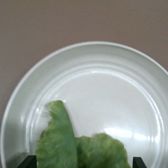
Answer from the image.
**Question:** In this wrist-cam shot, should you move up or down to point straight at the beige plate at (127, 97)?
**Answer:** Needs to go up.

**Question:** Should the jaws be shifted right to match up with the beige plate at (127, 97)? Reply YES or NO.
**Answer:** YES

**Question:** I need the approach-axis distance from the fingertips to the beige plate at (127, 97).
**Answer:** 3.6 cm ahead.

